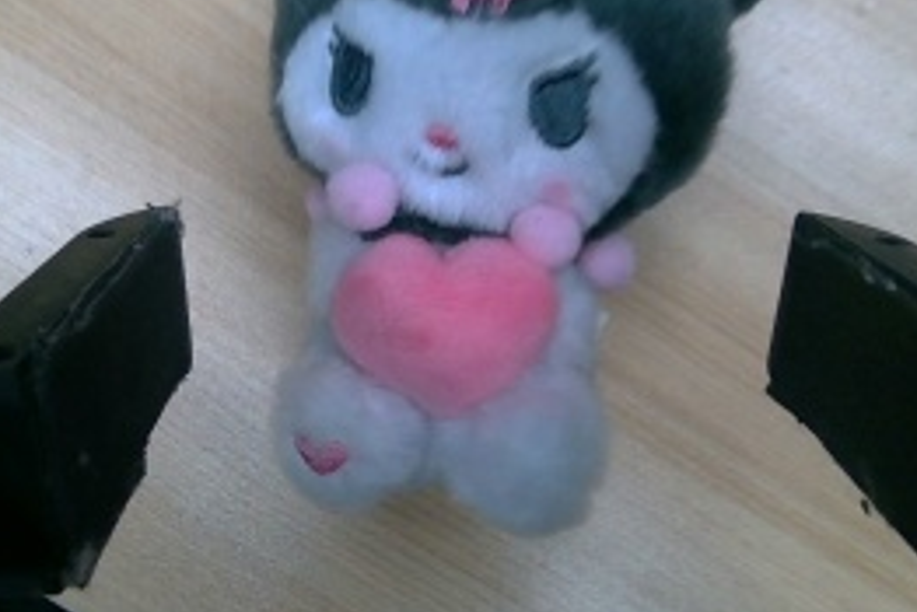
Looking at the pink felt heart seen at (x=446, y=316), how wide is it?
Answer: about 28 millimeters
